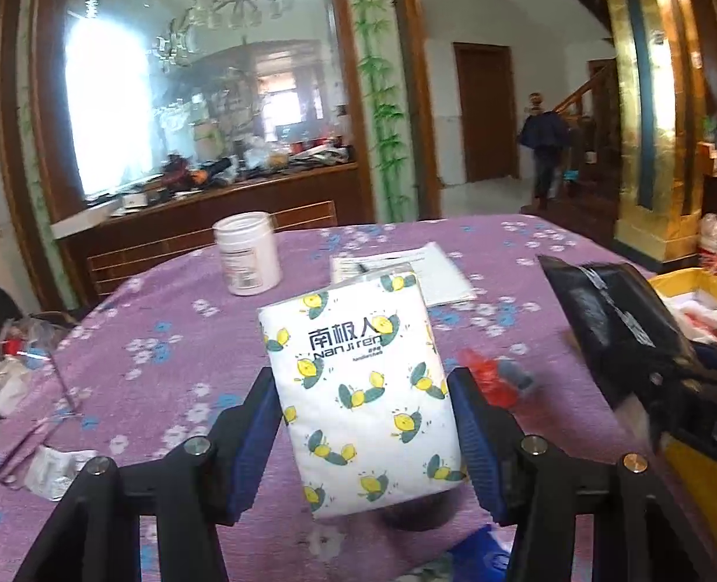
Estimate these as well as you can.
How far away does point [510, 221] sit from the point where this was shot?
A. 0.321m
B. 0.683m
B. 0.683m
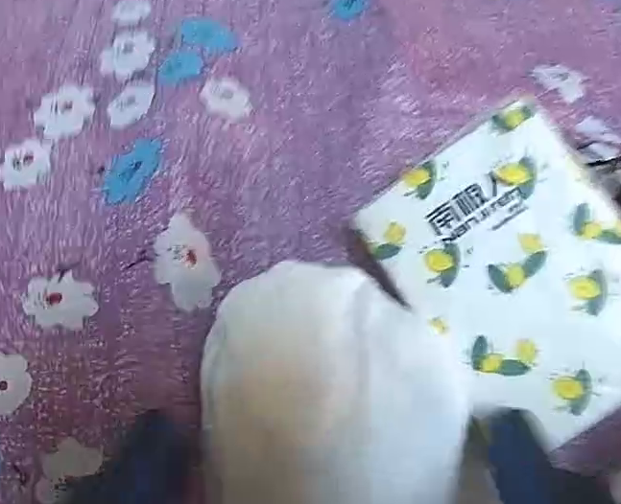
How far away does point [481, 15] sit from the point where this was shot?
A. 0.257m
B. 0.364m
A. 0.257m
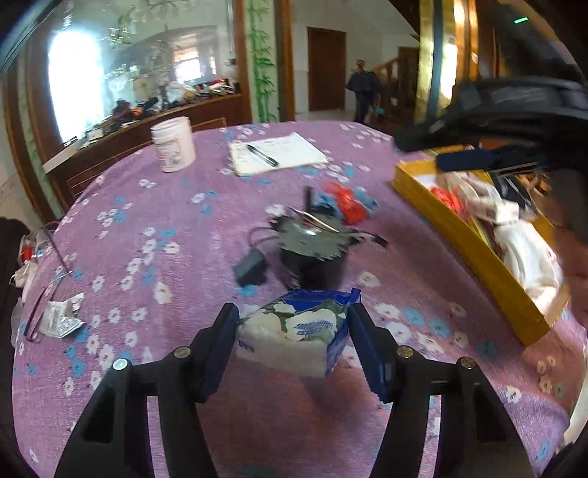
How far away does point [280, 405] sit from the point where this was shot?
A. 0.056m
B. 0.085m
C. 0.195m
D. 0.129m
D. 0.129m
